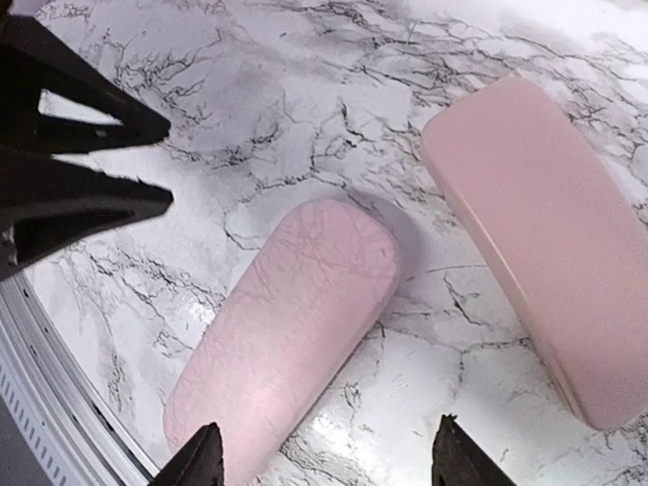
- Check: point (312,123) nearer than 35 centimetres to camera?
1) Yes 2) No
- 1
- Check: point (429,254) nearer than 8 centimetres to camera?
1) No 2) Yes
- 1
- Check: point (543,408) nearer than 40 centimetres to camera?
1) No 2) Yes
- 2
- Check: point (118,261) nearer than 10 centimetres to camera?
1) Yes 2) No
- 2
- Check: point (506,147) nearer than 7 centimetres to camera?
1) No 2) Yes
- 1
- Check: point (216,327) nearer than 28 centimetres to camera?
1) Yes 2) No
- 1
